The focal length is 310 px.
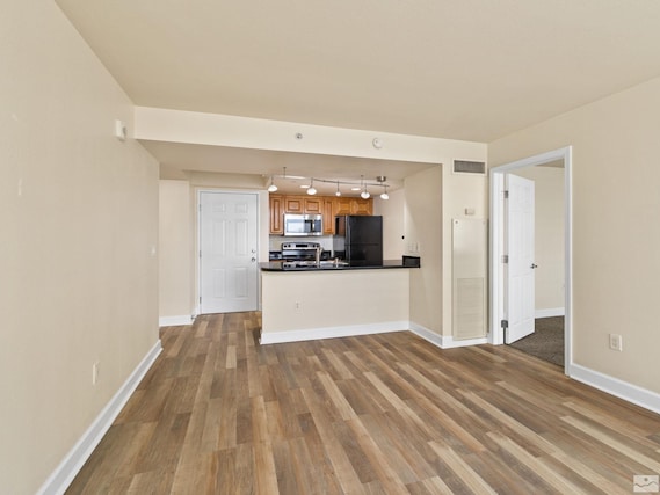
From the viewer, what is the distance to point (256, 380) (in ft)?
9.39

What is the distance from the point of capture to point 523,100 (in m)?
2.67

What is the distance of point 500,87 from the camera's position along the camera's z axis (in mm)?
2454

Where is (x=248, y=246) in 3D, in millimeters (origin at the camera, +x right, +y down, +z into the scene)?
(-1443, -19, 5566)

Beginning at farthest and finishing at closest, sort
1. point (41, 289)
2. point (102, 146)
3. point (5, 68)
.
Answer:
point (102, 146), point (41, 289), point (5, 68)

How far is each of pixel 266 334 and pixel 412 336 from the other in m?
1.93

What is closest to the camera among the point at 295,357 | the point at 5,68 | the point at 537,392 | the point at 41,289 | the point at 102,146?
the point at 5,68

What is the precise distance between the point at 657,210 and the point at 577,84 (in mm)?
1120

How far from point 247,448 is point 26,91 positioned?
2.16 m

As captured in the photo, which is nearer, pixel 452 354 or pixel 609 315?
pixel 609 315

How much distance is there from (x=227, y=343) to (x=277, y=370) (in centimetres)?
111

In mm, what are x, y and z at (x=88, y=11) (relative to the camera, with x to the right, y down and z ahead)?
(-1270, -1246, 1654)

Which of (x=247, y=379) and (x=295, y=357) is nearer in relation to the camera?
(x=247, y=379)

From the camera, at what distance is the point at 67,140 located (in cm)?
170

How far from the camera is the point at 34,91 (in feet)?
4.68

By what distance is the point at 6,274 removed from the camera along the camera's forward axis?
1.25m

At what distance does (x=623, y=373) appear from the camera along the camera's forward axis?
98.0 inches

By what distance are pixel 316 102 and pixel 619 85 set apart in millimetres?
2391

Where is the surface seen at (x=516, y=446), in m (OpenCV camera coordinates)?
(1.15, 1.22, 1.90)

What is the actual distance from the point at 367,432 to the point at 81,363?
1806 millimetres

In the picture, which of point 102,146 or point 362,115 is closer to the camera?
point 102,146

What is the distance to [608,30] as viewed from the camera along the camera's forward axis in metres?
1.77

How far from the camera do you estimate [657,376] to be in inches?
89.9
